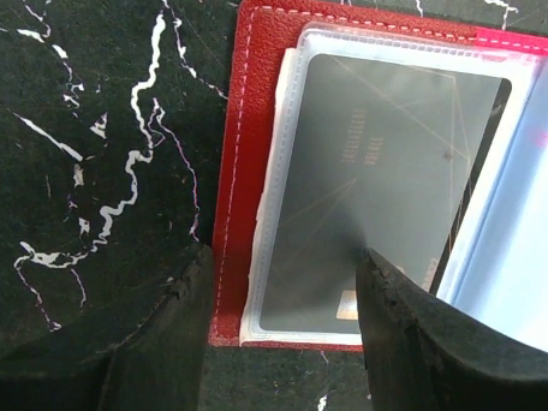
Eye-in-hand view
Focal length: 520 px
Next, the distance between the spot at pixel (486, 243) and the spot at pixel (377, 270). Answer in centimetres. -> about 4.6 centimetres
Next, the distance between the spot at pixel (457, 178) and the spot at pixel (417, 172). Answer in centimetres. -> about 1.2 centimetres
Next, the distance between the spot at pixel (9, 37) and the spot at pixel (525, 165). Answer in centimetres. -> about 13.3 centimetres
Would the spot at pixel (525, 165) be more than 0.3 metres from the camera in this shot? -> no
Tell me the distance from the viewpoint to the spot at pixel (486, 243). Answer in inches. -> about 5.8 inches
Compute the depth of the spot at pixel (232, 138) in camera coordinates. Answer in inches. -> about 5.3 inches
